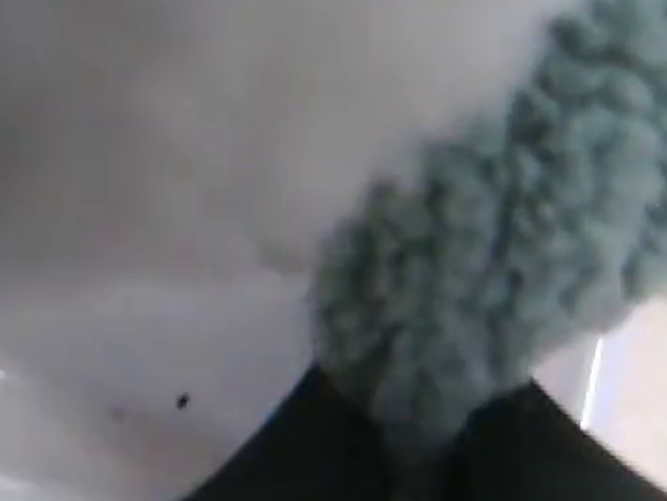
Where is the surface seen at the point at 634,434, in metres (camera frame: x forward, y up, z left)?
(0.178, -0.034, -0.057)

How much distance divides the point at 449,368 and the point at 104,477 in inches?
3.62

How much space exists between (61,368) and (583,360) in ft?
0.312

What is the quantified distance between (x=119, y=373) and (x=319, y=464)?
3.84 inches

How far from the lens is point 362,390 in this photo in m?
0.093

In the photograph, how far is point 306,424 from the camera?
0.285 feet

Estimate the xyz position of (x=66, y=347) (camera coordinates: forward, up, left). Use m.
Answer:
(0.169, -0.017, 0.047)

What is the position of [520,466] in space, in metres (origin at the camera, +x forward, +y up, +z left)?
(0.078, -0.017, -0.015)

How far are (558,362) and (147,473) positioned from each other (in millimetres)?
77

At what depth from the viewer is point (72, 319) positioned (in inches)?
6.67

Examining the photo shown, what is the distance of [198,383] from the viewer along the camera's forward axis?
17.1cm

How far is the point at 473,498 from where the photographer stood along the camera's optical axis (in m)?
0.074

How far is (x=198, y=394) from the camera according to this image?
171 millimetres

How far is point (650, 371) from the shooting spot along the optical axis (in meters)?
0.179

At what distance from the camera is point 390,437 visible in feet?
0.315

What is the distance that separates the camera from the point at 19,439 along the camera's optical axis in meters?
0.167

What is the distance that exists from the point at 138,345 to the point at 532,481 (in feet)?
0.353
